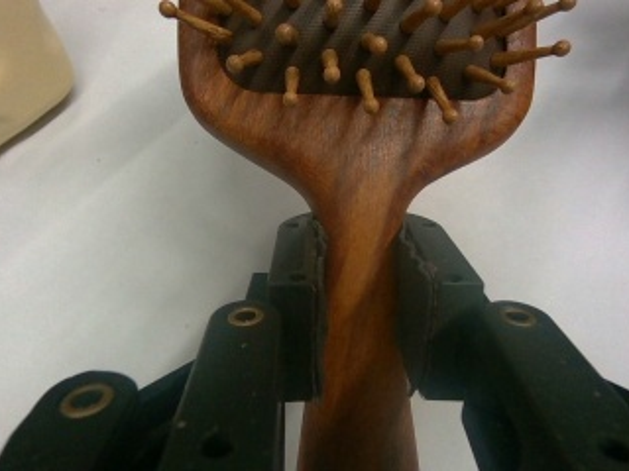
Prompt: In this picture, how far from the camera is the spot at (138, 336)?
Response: Estimated at 15.5 centimeters.

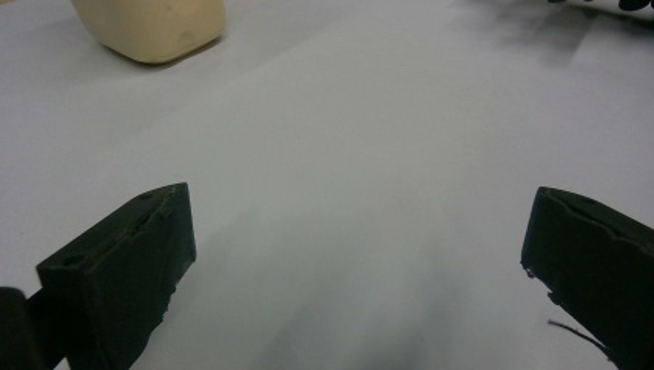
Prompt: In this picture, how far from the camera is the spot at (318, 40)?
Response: Estimated at 28.0 centimeters.

